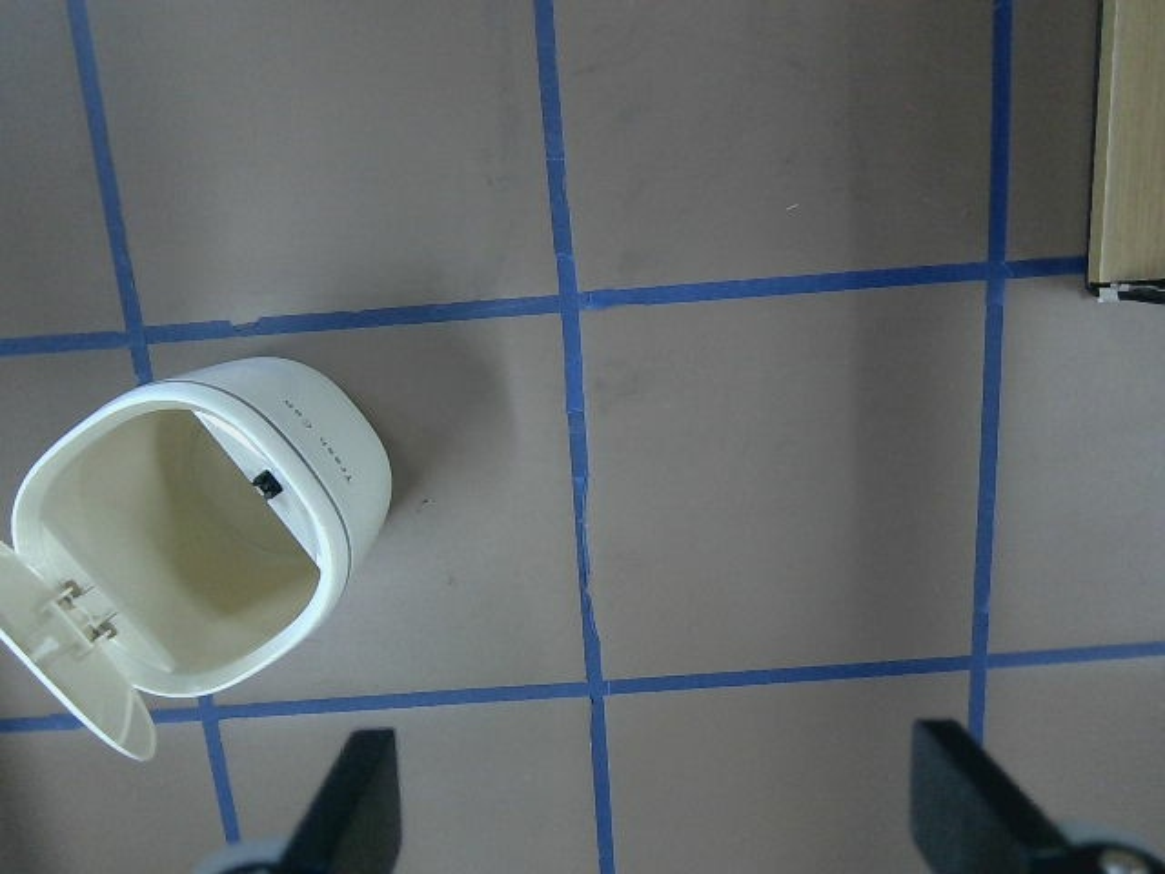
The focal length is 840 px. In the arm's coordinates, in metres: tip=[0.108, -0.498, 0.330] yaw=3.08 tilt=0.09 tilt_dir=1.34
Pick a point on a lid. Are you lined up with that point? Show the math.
Lid: at (50, 632)
Going straight down, the gripper lands at: (617, 436)
Gap right in the picture ≈ -0.235 m
Gap up in the picture ≈ -0.052 m
Picture right, in the arm's axes = (cos(yaw), sin(yaw)) = (cos(3.08), sin(3.08)) = (-0.998, 0.062)
Picture up, in the arm's axes = (-sin(yaw), cos(yaw)) = (-0.062, -0.998)
Move = gap right × picture right + gap up × picture up = -0.235 × (-0.998, 0.062) + (-0.052) × (-0.062, -0.998) = (0.238, 0.037) m
Target = tip + move = (0.108, -0.498) + (0.238, 0.037) = (0.346, -0.461) m
Length of the move = √(0.238² + 0.037²) = 0.241 m
Lined up (within 0.02 m)? 0.241 ≥ 0.02, so no
